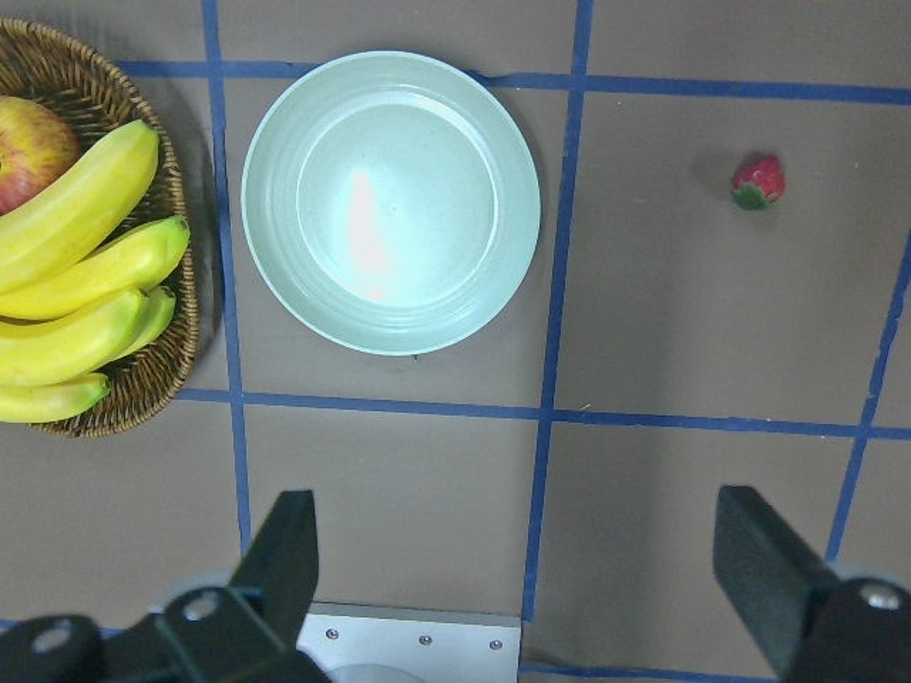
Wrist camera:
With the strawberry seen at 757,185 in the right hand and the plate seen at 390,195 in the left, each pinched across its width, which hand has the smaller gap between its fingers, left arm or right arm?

right arm

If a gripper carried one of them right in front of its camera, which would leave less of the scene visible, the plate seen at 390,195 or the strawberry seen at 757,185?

the plate

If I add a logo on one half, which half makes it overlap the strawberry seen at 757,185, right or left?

right

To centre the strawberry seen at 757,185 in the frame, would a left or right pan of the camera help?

right

